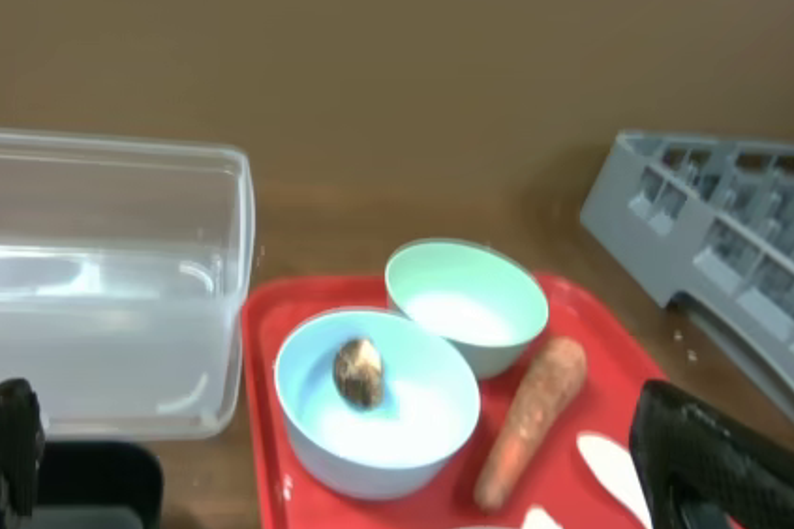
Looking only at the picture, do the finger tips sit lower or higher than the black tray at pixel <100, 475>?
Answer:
In the picture, the finger tips appear higher than the black tray at pixel <100, 475>.
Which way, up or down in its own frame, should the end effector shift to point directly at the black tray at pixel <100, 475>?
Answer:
Shift down.
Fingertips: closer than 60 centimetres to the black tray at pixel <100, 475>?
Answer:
yes
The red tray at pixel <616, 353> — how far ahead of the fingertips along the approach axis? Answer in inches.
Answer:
11.7 inches more.
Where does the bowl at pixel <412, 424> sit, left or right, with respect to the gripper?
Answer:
For the bowl at pixel <412, 424>, it's right.
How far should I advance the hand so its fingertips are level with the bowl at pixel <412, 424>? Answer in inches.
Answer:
I'd say 8.1 inches.
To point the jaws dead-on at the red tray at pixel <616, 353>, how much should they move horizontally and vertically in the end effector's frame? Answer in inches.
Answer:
Move 8.4 inches to the right and 9.6 inches down.
